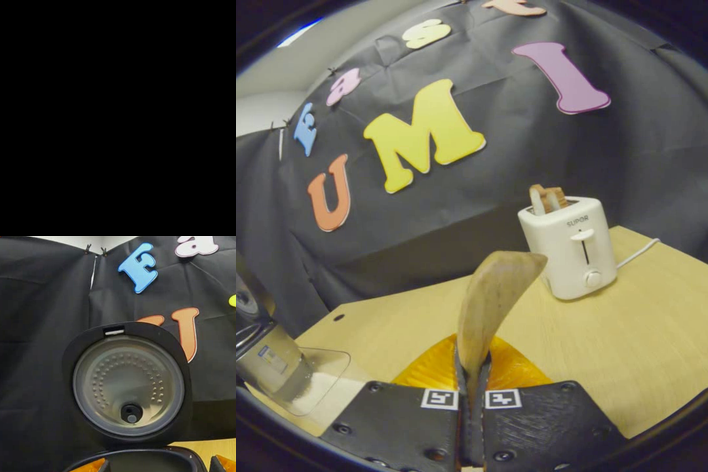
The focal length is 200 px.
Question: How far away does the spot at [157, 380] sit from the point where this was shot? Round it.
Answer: 32 cm

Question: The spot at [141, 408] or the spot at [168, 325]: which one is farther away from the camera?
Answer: the spot at [168, 325]

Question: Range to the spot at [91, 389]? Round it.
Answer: 35 cm

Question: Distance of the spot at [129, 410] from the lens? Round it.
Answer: 34 cm

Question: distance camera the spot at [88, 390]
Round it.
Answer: 35 cm

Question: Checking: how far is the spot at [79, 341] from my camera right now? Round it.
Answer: 32 cm

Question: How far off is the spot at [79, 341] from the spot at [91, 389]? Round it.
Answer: 10 cm

